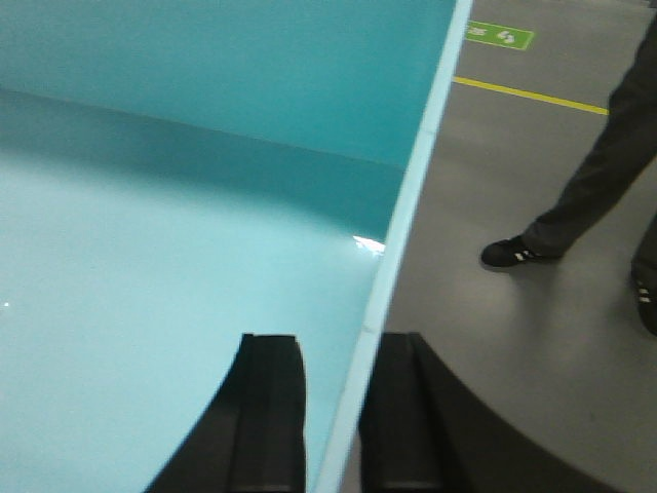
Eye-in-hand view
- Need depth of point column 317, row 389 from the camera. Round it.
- Maybe 22 cm.
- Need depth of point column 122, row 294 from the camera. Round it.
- Maybe 21 cm.
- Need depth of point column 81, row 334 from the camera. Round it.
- Maybe 21 cm.
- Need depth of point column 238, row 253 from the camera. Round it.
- Maybe 22 cm.
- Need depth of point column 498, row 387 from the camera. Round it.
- Maybe 126 cm.
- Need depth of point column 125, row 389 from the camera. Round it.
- Maybe 20 cm.
